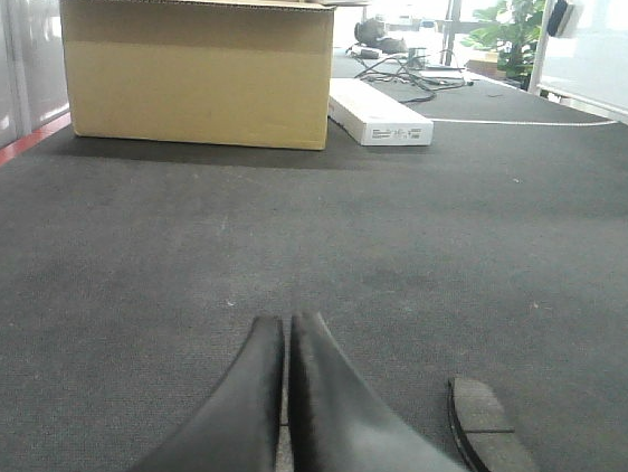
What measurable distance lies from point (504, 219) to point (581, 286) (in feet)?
0.589

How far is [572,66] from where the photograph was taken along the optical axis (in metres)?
1.679

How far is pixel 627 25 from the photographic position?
4.681ft

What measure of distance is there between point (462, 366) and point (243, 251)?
0.259 meters

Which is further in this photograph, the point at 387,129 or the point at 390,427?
the point at 387,129

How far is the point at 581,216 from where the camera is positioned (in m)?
0.753

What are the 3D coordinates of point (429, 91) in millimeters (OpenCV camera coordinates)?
(369, -464, 1769)

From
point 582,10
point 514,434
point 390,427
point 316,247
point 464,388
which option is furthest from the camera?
point 582,10

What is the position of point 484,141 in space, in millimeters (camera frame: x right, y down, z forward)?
(345, -193, 1135)

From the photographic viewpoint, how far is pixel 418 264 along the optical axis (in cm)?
58.3

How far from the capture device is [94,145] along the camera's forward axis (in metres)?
0.929

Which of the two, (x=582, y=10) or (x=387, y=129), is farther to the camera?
(x=582, y=10)

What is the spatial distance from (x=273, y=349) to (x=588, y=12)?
181.9 cm

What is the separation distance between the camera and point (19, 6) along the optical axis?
0.962 meters

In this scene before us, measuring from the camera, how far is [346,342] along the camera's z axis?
441 millimetres

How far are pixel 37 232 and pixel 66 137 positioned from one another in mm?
443

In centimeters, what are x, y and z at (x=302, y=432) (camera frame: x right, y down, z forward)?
(-0.2, 3.0, 8.6)

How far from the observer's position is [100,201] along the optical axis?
68.9cm

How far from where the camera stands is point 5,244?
1.837 feet

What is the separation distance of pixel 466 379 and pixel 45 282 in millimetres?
368

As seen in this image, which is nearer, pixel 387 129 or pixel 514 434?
pixel 514 434

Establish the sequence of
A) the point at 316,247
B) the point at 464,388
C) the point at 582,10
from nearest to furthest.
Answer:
the point at 464,388 < the point at 316,247 < the point at 582,10

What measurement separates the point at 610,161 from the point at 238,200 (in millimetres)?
723
